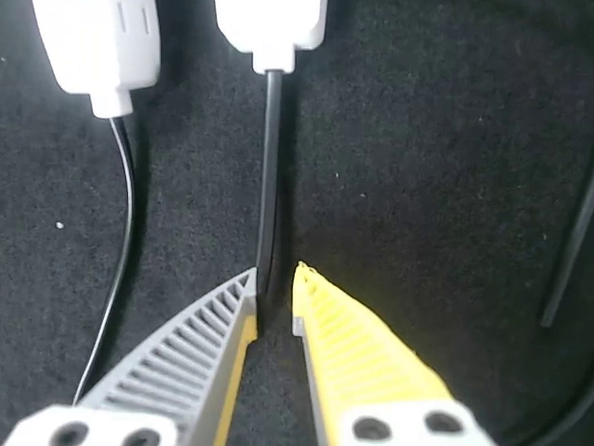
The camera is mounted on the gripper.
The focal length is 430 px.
Which of pixel (x=525, y=265) or pixel (x=86, y=354) is the shorter distance from the camera? Answer in a sentence. -> Pixel (x=525, y=265) is closer to the camera.
Distance between pixel (x=120, y=213) and pixel (x=388, y=389) please
Report lengths in mm. Tell me briefly. -> 106 millimeters or so.
what is distance of pixel (x=388, y=389) to the camera
Report lengths in mm. Answer in a sentence. -> I'd estimate 85 millimeters.
